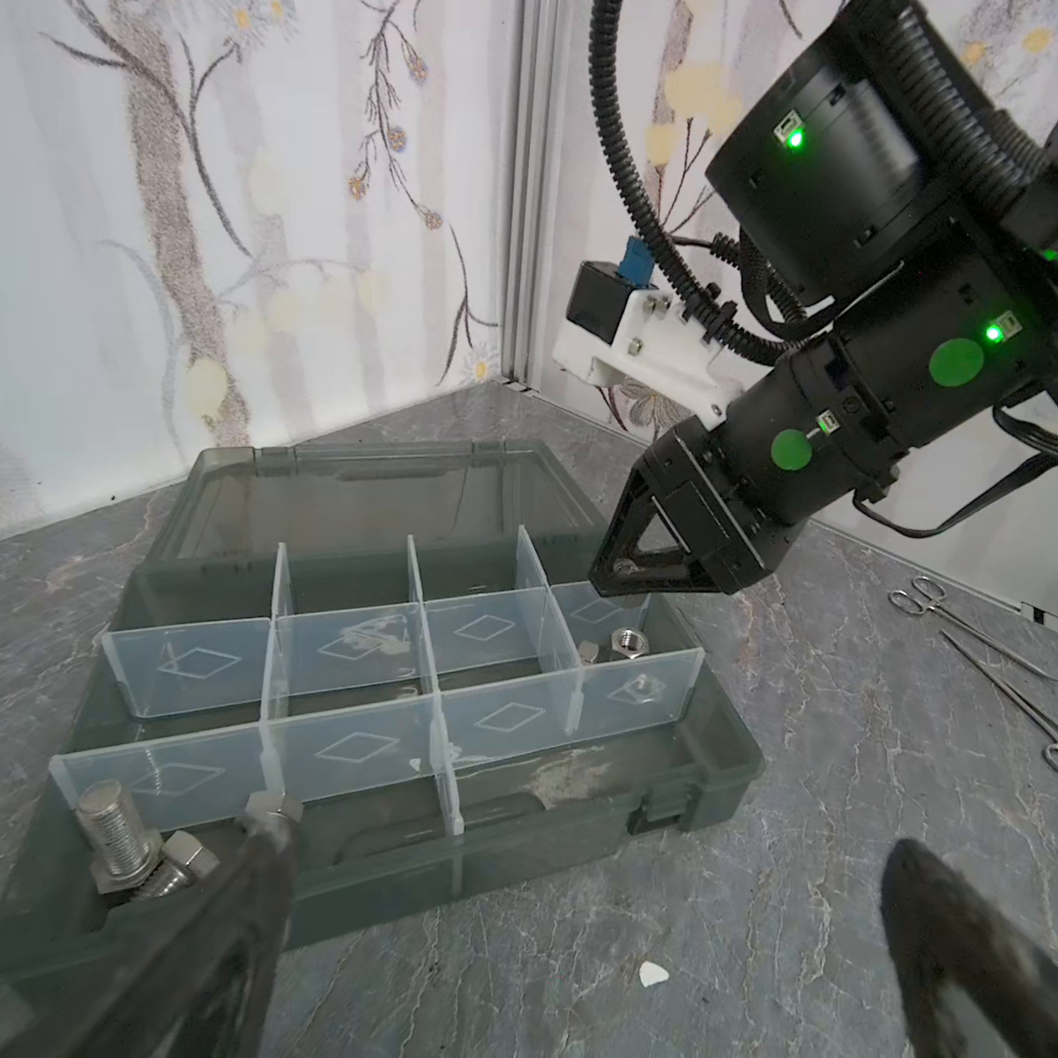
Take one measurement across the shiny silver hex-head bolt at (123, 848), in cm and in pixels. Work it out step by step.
Physical span ≈ 4.1 cm
Edge pixels: (104, 780), (134, 886)
Span in pixels = sqrt((134 - 104)^2 + (886 - 780)^2) = 110 px
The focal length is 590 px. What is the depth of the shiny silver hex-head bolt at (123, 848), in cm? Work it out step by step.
Distance from the camera = focal length * physical span / span in pixels = 590 * 4.1 / 110 = 22.0 cm
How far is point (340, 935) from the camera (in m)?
0.238
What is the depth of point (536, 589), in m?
0.340
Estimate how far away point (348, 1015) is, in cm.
21.9
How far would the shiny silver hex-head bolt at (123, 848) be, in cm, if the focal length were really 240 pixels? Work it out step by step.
Distance from the camera = focal length * physical span / span in pixels = 240 * 4.1 / 110 = 8.9 cm
